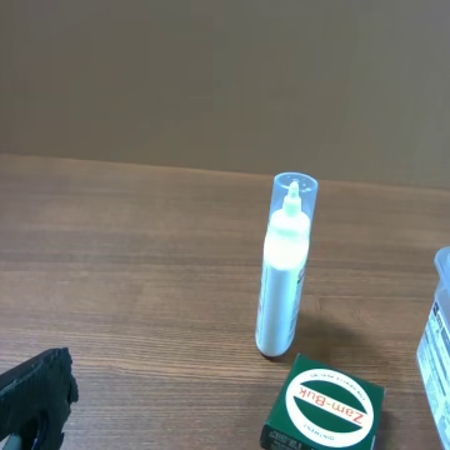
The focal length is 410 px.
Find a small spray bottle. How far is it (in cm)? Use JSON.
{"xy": [293, 199], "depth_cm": 27.0}
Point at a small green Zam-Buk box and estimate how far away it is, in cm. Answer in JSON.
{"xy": [326, 408], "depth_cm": 25.6}
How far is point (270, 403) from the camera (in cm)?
28.3
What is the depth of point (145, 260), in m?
0.413
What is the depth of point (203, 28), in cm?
52.7
